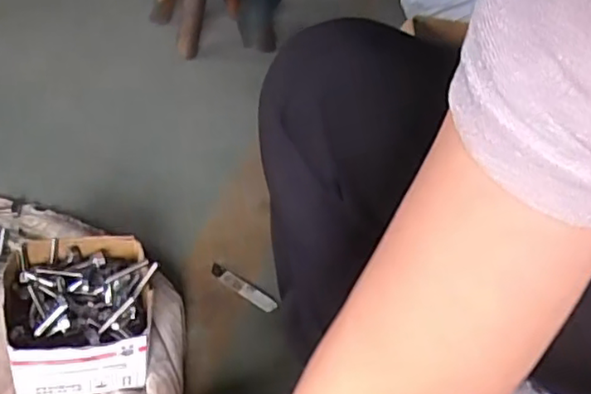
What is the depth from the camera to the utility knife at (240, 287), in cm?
76.9
